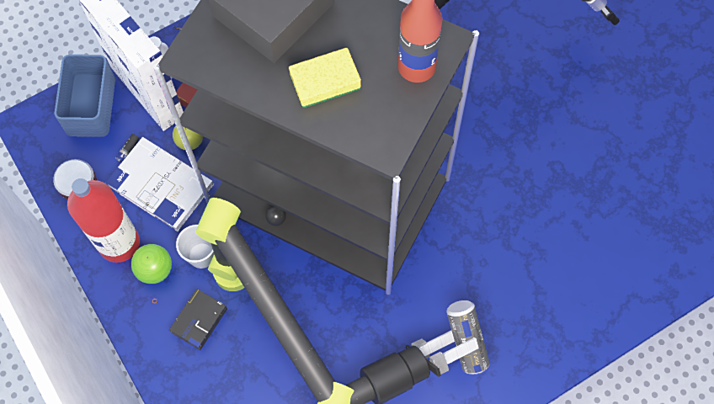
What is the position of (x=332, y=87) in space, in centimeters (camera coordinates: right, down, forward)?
(-3.8, -17.4, 155.3)

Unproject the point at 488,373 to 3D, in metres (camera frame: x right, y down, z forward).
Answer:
(0.262, 0.340, 2.027)

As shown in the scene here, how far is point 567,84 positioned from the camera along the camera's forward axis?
2.260 m

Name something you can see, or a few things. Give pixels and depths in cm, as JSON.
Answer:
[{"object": "sponge", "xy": [325, 77], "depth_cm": 155.9}, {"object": "can", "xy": [71, 173], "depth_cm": 215.2}]

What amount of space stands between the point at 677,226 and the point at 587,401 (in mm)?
708

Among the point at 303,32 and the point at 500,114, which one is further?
the point at 500,114

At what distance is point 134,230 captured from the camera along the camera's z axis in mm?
2086

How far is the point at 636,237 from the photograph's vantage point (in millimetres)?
2128

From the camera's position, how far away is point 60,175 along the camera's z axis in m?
2.151

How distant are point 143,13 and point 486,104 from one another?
1.316 metres

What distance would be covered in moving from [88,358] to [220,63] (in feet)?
2.838

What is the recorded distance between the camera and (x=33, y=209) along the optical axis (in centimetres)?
286.9

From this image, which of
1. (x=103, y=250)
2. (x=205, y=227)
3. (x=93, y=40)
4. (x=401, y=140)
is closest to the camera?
(x=401, y=140)

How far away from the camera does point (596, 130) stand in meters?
2.220

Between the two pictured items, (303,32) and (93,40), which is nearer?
(303,32)

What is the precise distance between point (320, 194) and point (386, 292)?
10.79 inches

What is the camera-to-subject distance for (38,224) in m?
2.717

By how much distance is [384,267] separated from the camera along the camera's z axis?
2095mm
